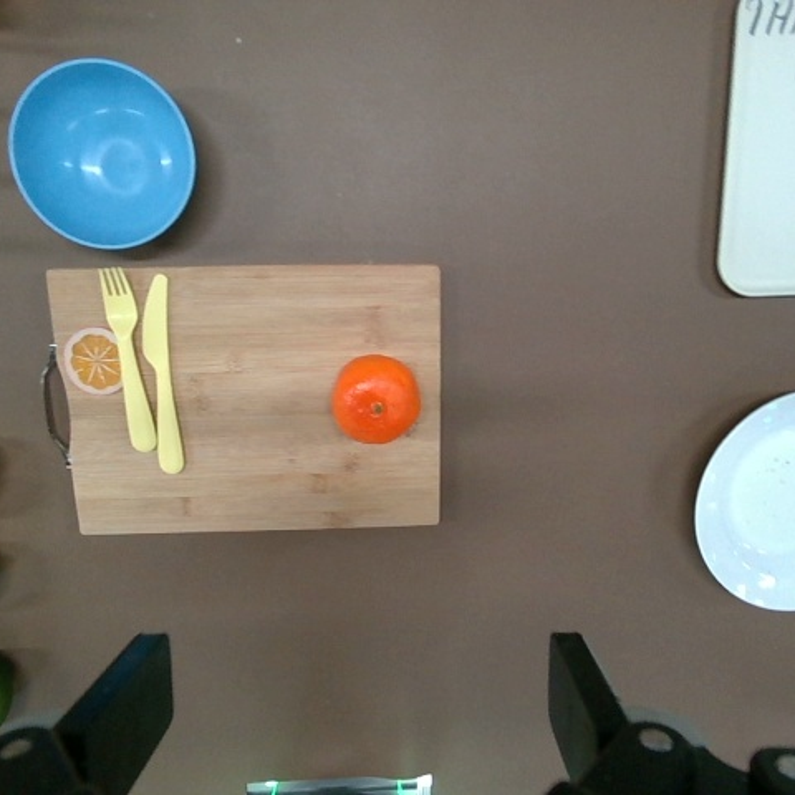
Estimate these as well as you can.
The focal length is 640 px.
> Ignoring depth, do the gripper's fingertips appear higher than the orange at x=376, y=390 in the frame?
No.
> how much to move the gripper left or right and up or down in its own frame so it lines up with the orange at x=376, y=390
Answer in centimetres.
Left: 1.1 cm, up: 4.3 cm.
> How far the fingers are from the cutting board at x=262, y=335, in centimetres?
41.8 cm.
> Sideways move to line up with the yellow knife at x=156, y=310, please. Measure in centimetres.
Left: 19.7 cm.
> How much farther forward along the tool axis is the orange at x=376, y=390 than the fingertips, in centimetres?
34.9 cm.
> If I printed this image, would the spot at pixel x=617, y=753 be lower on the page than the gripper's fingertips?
Yes.
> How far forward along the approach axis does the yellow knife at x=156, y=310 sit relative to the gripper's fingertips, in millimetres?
382 mm.
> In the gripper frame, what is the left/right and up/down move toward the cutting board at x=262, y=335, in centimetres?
Left: 11.0 cm, up: 8.7 cm.
